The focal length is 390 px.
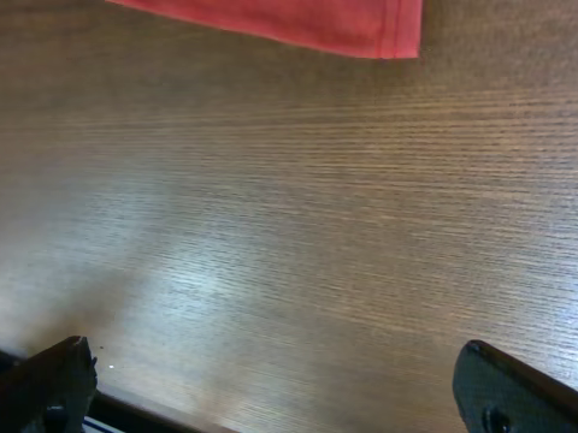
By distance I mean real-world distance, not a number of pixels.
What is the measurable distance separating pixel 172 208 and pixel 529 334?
0.200 meters

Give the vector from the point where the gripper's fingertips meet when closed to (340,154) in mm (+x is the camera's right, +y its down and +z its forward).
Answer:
(28, -64, 91)

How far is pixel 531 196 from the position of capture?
159 millimetres

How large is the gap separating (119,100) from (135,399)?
26.0 centimetres

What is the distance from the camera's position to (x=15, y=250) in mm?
343

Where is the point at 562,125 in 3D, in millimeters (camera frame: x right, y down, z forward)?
(101, -34, 146)

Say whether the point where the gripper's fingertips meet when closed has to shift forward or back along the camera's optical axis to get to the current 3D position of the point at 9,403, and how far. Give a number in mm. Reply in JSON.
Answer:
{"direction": "back", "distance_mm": 31}

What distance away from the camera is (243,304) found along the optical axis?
0.245 meters

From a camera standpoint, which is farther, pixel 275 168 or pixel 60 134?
pixel 60 134

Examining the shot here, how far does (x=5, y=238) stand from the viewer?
1.129 ft

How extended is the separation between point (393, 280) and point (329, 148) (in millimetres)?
73

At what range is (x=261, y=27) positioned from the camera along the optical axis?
0.592 ft

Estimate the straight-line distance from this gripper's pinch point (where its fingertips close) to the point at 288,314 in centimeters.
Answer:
14.0

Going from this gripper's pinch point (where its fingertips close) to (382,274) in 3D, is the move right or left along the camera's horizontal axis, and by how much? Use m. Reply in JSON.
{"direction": "right", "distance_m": 0.050}

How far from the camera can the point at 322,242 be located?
8.12 inches

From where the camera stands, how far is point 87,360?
3.63 inches

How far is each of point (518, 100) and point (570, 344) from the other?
0.352ft

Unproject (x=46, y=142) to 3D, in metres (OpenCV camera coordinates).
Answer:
(-0.175, -0.054, 0.274)

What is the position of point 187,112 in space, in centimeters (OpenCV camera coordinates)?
(-5.6, -5.8, 21.4)

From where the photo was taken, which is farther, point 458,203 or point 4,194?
point 4,194

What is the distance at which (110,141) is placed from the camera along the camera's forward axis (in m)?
0.246

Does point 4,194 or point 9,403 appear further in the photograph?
point 4,194

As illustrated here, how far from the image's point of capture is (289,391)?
0.254 metres

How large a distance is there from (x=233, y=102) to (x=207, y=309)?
138 millimetres

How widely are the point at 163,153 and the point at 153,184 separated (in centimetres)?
2.4

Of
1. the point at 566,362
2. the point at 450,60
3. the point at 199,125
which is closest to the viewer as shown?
the point at 450,60

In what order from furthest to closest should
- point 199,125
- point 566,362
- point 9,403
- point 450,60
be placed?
point 199,125 > point 566,362 > point 450,60 > point 9,403
